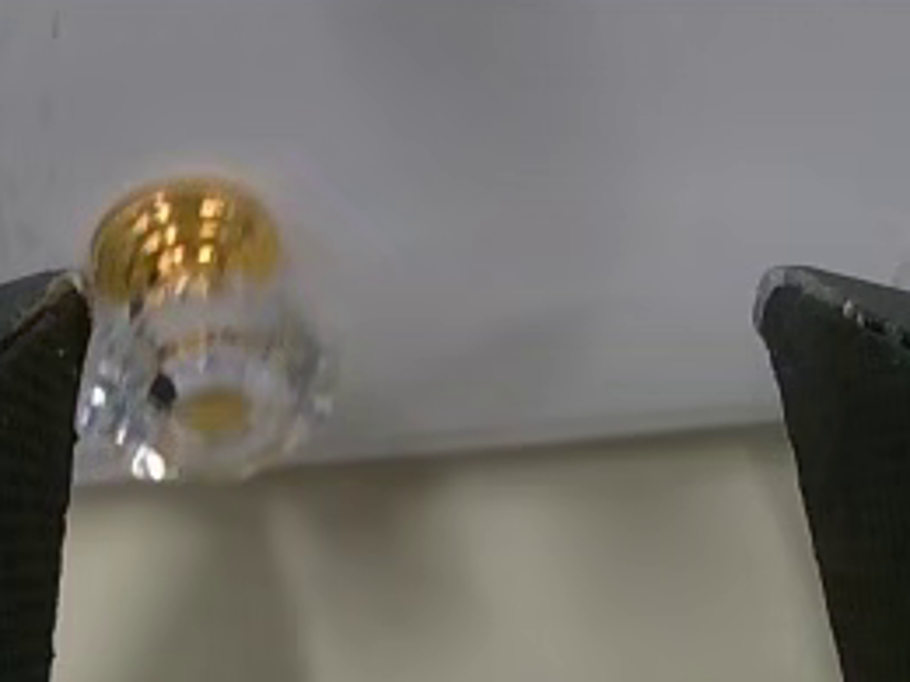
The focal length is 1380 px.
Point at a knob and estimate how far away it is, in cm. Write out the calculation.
Pixel: (208, 365)
Edges: (204, 180), (204, 477)
Apparent size = 477 - 180 = 297 px
Actual size ≈ 2.2 cm
Depth = focal length × actual size / apparent size = 1380 × 2.2 / 297 = 10.2 cm
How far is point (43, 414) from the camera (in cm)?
8.5
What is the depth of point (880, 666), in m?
0.079
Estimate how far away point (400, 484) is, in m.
0.127
